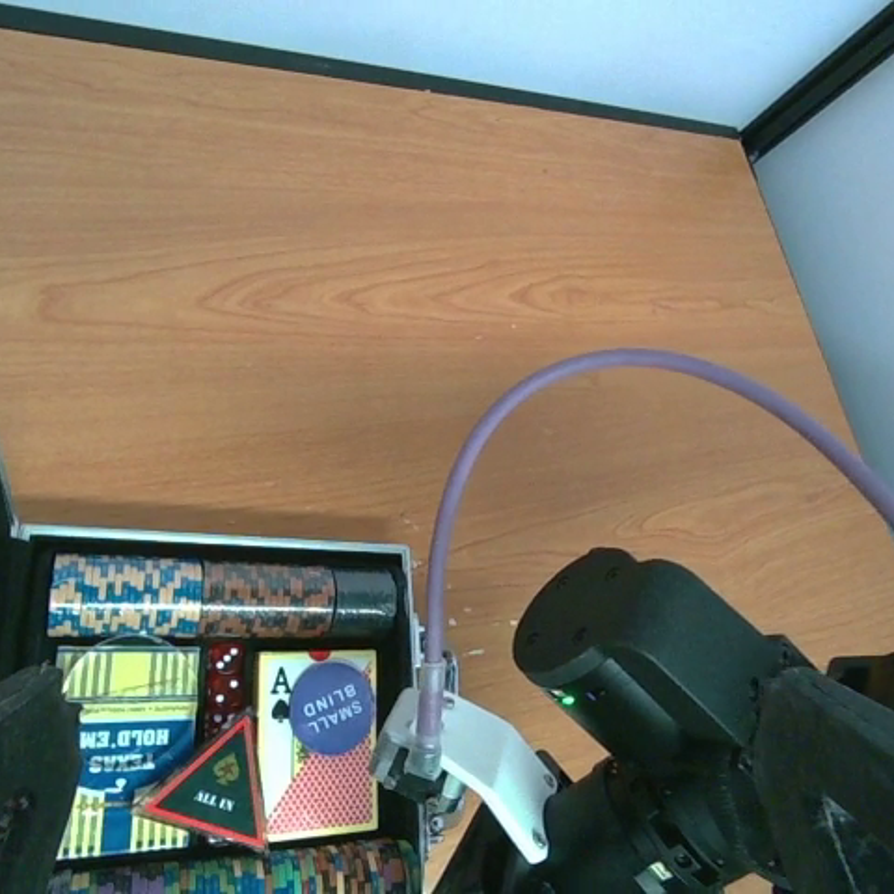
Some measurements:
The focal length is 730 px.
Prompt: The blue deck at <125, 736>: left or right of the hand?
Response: left

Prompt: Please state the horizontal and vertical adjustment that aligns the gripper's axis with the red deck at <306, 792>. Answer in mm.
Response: left 55 millimetres, down 239 millimetres

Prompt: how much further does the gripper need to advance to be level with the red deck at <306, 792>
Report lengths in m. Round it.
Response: 0.19 metres

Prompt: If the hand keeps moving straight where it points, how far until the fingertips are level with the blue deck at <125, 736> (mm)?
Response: 177 millimetres

